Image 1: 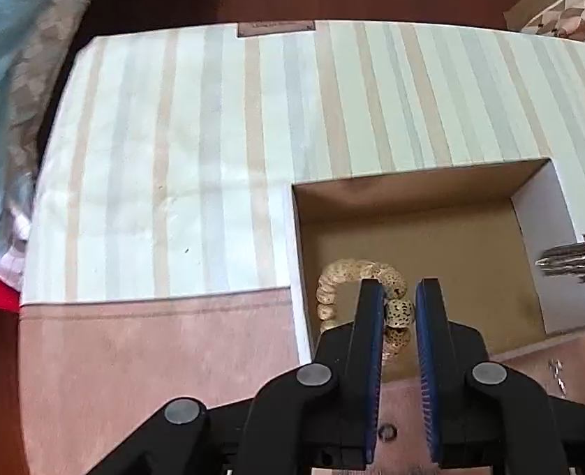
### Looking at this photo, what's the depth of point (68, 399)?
28.8 cm

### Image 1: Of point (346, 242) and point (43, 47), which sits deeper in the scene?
Point (43, 47)

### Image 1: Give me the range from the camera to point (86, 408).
28.6 cm

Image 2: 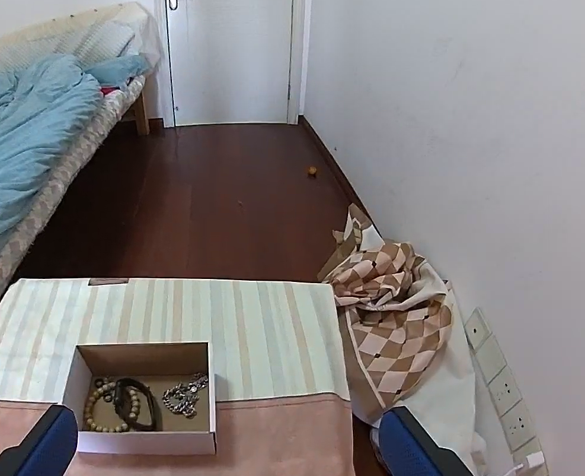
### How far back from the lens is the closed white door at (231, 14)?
202.9 cm

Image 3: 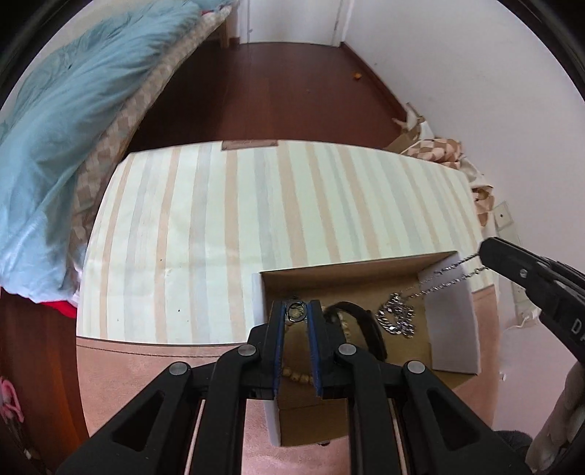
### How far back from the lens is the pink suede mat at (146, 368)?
16.4 cm

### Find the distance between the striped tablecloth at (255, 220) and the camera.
23.2 cm

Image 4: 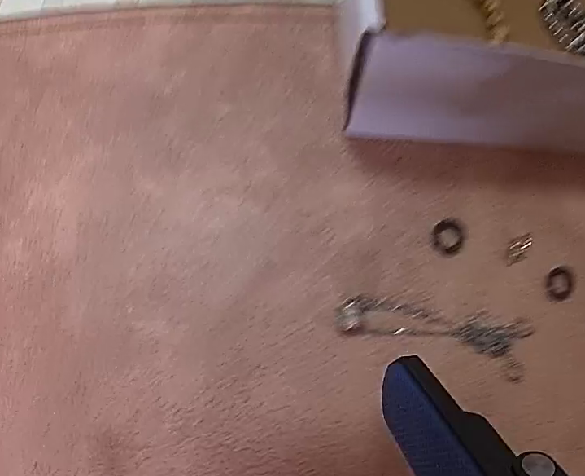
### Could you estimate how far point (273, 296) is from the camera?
18.5 cm

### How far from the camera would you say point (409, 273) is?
19.0 cm

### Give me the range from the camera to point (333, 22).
21.7 cm

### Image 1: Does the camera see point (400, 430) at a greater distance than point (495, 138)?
No

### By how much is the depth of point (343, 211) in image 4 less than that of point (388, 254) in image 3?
3.9 cm

